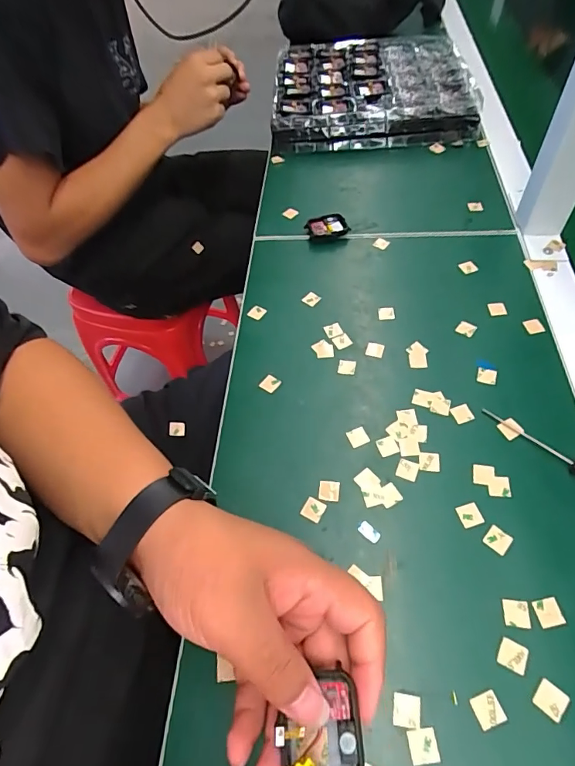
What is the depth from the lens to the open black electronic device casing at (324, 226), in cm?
51.1
